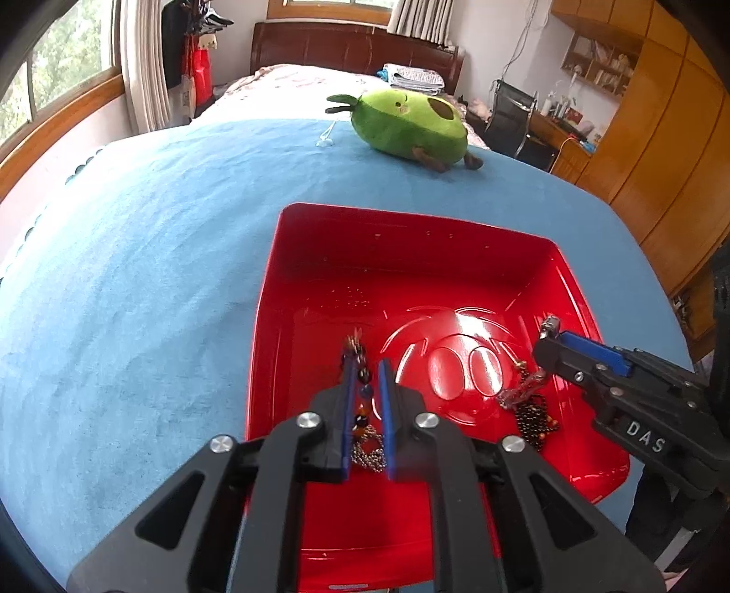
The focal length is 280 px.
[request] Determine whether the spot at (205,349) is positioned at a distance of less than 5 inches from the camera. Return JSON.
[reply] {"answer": false}
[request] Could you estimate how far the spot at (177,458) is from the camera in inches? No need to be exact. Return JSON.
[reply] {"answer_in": 5}
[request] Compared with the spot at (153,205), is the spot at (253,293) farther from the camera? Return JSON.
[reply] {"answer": false}
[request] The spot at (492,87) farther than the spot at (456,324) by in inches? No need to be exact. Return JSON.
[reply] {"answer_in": 66}
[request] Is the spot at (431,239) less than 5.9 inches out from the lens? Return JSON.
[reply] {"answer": false}
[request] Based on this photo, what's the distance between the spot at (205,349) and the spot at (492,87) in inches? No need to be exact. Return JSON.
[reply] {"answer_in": 118}
